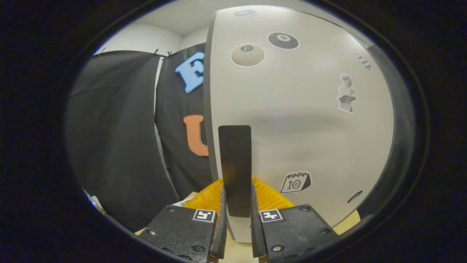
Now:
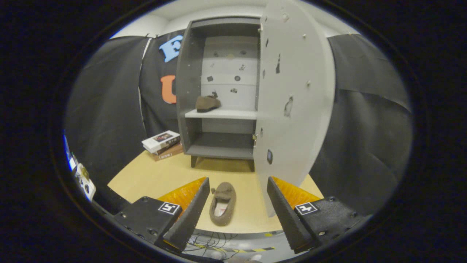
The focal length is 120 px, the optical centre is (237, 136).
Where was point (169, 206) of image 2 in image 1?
on the gripper
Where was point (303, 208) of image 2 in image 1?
on the gripper
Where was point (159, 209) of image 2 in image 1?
on the gripper
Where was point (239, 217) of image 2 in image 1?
out of view
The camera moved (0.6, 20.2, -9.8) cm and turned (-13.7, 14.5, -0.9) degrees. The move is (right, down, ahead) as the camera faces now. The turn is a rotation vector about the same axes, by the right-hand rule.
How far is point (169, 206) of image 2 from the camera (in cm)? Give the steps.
Match in image 1: it moves with the camera, so can't triangulate
Depth ≈ 6.7 cm
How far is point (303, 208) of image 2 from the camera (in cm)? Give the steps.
Match in image 1: it moves with the camera, so can't triangulate
Depth ≈ 6.7 cm
